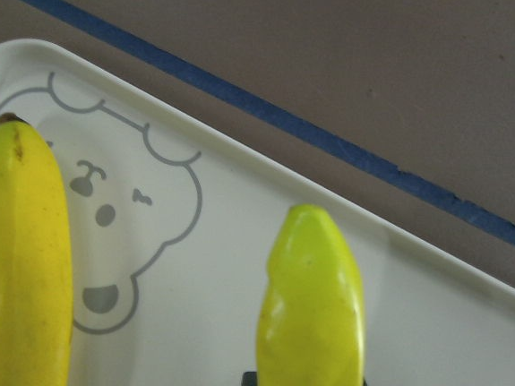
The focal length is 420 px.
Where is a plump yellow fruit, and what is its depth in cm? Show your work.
Pixel: (311, 334)
Edges: (265, 295), (362, 295)
Size in pixels = 362 − 265 = 97 px
True size ≈ 3.1 cm
Depth = focal length × true size ÷ size in pixels = 420 × 3.1 ÷ 97 = 13.4 cm
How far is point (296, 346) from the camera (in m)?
0.13
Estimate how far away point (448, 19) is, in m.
0.22
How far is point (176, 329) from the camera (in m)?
0.19
